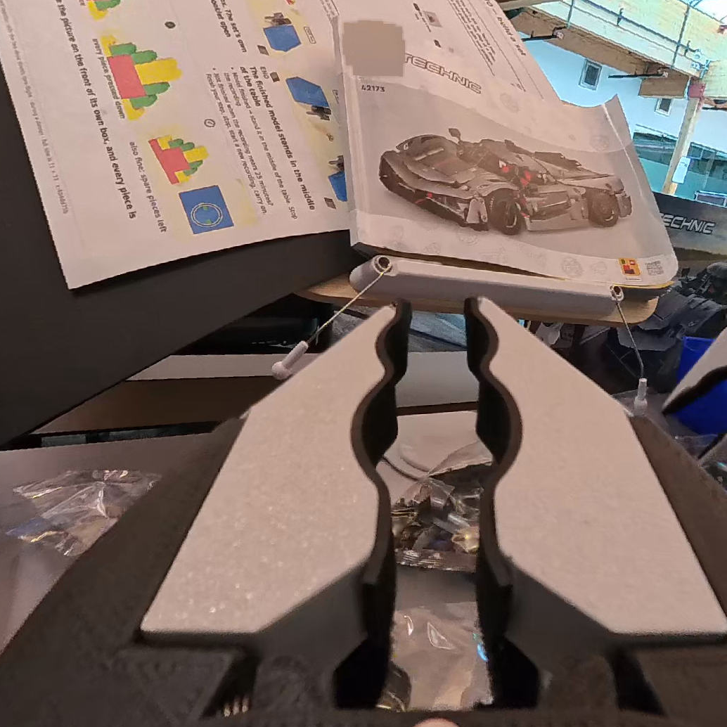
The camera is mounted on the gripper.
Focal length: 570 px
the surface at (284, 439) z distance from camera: 0.09 m.
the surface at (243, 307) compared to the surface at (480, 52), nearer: The surface at (243, 307).
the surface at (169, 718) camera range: 0.06 m.
